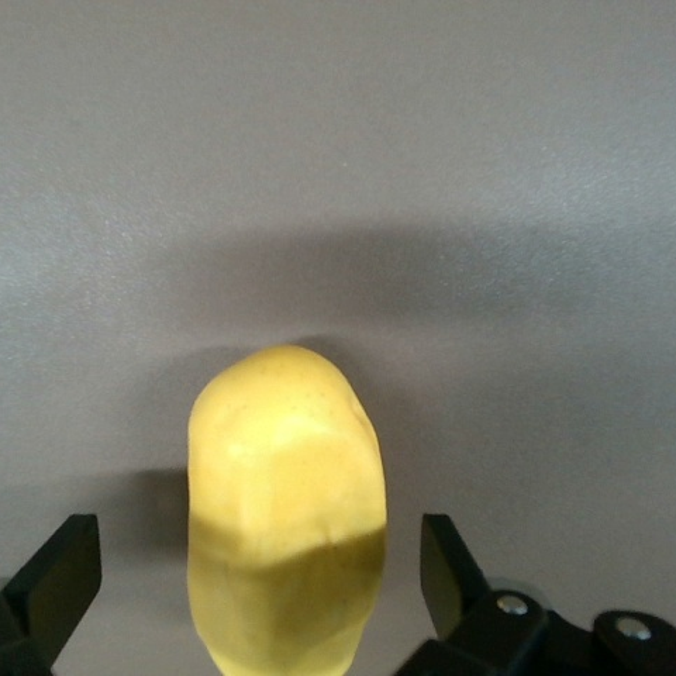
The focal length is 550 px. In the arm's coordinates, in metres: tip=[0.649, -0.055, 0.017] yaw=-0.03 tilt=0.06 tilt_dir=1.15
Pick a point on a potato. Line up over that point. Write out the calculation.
Potato: at (286, 500)
Spot straight below the gripper: (261, 550)
Gap right in the picture ~ 0.008 m
Gap up in the picture ~ 0.028 m
Picture right, in the arm's axes = (cos(yaw), sin(yaw)) = (cos(-0.03), sin(-0.03)) = (1.000, -0.030)
Picture up, in the arm's axes = (-sin(yaw), cos(yaw)) = (0.030, 1.000)
Move = gap right * picture right + gap up * picture up = 0.008 * (1.000, -0.030) + 0.028 * (0.030, 1.000) = (0.009, 0.028) m
New position = tip + move = (0.649, -0.055) + (0.009, 0.028) = (0.658, -0.027) m
Distance to move = sqrt(0.009**2 + 0.028**2) = 0.029 m
Already lined up (within 0.02 m)? 0.029 >= 0.02, so no
